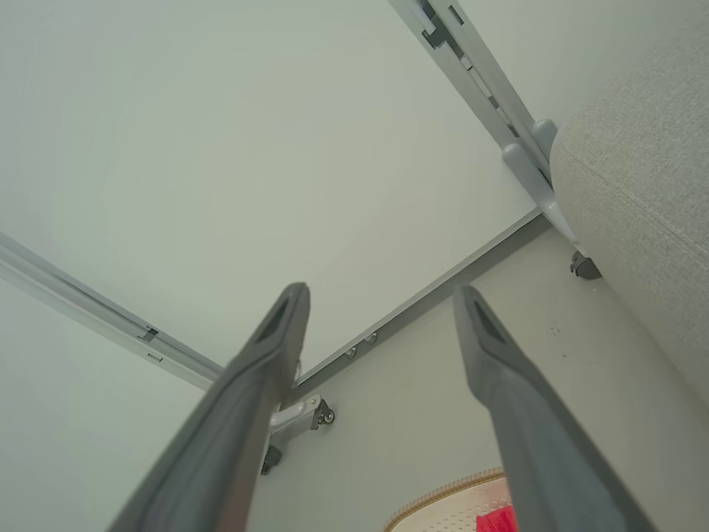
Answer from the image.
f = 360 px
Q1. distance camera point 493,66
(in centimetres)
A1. Somewhere near 63.5 cm.

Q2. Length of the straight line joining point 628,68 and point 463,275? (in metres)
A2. They're about 0.605 m apart.

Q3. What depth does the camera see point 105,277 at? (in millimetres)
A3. 926 mm from the camera.

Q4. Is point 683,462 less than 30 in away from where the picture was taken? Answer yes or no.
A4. Yes.

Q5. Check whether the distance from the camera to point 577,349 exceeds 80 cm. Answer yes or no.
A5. No.

